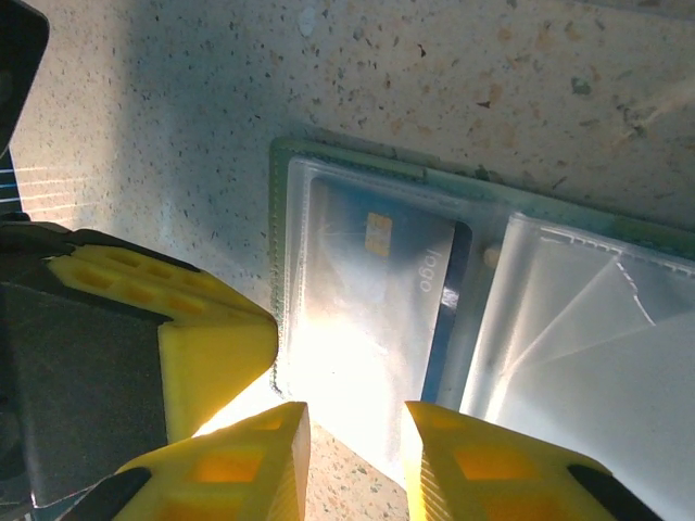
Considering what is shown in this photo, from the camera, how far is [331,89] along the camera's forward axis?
0.412 feet

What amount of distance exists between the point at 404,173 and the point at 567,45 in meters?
0.044

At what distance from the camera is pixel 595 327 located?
8.4 cm

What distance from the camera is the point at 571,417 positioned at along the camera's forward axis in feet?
0.301

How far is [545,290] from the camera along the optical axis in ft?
0.292

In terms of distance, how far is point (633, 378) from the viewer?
8.1 cm

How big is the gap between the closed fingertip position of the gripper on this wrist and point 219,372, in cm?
4.2

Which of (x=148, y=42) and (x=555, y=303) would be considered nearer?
(x=555, y=303)

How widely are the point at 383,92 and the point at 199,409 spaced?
0.097 m

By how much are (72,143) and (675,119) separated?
352 mm

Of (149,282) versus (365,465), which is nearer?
(149,282)

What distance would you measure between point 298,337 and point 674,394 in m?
0.108

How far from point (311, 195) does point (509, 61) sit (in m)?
0.063

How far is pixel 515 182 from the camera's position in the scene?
96 mm

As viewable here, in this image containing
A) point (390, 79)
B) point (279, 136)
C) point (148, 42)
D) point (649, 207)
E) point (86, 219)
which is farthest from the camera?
point (86, 219)

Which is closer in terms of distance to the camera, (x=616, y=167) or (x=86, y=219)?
(x=616, y=167)

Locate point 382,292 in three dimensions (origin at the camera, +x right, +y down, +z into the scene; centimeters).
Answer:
(0.9, 0.8, 11.7)

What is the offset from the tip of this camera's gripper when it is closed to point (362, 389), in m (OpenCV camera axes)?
(0.003, 0.005, 0.042)

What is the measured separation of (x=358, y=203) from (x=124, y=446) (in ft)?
0.283

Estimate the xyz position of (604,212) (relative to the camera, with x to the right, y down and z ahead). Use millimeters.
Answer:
(51, -11, 85)

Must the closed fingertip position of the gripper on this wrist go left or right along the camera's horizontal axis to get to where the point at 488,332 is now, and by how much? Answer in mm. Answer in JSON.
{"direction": "right", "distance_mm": 31}

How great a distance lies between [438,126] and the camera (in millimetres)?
105

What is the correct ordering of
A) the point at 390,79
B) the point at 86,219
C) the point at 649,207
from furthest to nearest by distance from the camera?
the point at 86,219 → the point at 390,79 → the point at 649,207

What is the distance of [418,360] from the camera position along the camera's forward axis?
4.53 inches

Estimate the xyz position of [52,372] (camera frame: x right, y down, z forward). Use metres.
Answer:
(-0.068, 0.025, 0.097)

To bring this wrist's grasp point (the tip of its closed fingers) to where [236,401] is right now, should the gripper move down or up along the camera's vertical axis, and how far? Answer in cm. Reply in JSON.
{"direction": "down", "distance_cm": 3.6}

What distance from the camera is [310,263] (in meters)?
0.136
